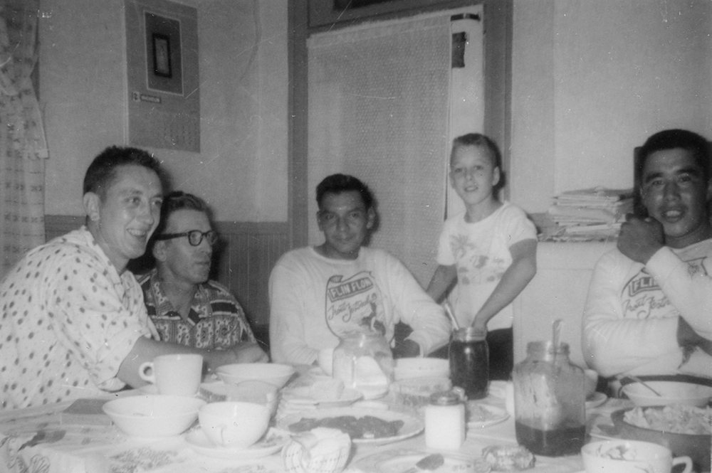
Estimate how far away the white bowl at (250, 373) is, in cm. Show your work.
Opposite edges: (215, 370), (292, 377)
True size ≈ 16.8 cm
Size in the image = √((292 - 215)² + (377 - 370)²) = 77 px
Focal length ≈ 650 px
Distance = focal length · true size / size in the image = 650 · 16.8 / 77 = 141.8 cm
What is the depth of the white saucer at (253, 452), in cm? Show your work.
Opposite edges: (184, 438), (289, 438)
True size ≈ 15.6 cm
Size in the image = 289 - 184 = 105 px
Distance = focal length · true size / size in the image = 650 · 15.6 / 105 = 96.6 cm
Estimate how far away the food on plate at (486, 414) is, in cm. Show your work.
Opposite edges: (465, 410), (502, 412)
True size ≈ 6.9 cm
Size in the image = √((502 - 465)² + (412 - 410)²) = 37 px
Distance = focal length · true size / size in the image = 650 · 6.9 / 37 = 121.2 cm
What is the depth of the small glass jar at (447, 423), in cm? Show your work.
Opposite edges: (448, 389), (447, 451)
True size ≈ 9.7 cm
Size in the image = √((448 - 447)² + (451 - 389)²) = 62 px
Distance = focal length · true size / size in the image = 650 · 9.7 / 62 = 101.7 cm
